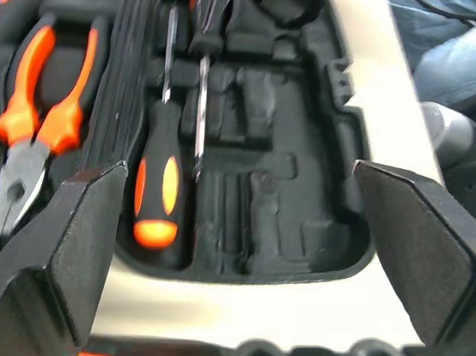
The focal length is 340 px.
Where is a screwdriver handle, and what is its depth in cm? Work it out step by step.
Position in the image: (159, 193)
Edges: (137, 174), (182, 174)
Size in pixels = 182 - 137 = 45 px
Actual size ~ 2.3 cm
Distance from the camera = focal length * actual size / size in pixels = 340 * 2.3 / 45 = 17.4 cm
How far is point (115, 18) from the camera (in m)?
0.224
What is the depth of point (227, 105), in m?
0.211
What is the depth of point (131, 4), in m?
0.232
